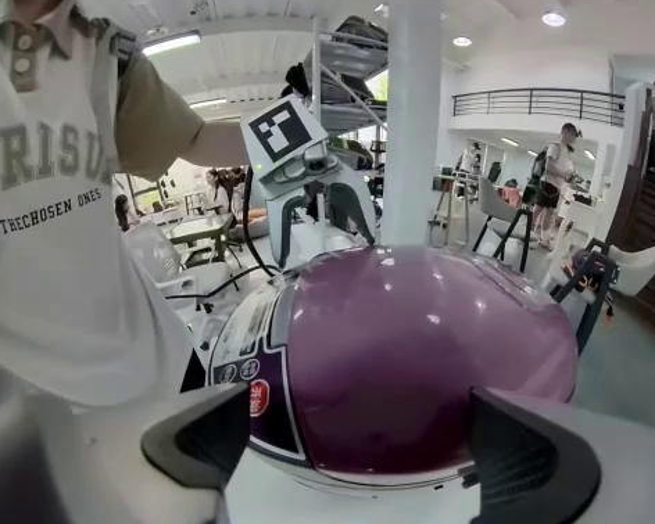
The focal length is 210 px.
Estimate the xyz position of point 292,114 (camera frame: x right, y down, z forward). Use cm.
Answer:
(-4.1, -15.8, 20.4)

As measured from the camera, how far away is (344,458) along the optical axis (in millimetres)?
77

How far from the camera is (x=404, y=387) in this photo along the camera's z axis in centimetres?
9.1

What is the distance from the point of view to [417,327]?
115 millimetres

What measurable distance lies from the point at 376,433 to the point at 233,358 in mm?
116

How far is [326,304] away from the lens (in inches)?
6.17

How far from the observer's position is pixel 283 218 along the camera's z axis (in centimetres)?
25.9

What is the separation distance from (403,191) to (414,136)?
336 mm

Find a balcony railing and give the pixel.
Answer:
(532,101)

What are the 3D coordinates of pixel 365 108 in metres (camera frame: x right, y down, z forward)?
(0.208, -0.950, 1.142)

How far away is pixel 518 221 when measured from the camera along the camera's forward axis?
1.07 metres

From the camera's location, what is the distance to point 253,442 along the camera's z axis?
0.294ft

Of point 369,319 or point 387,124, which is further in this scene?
point 387,124

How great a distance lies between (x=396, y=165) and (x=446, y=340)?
1.31 meters

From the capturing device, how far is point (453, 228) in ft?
7.40

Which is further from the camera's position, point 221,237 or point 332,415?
point 221,237

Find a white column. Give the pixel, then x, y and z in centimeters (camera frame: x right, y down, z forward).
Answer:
(412,104), at (44.8, -90.4, 98.8)

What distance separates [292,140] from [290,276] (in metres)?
0.15

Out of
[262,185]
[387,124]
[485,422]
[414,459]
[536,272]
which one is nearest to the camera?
[485,422]
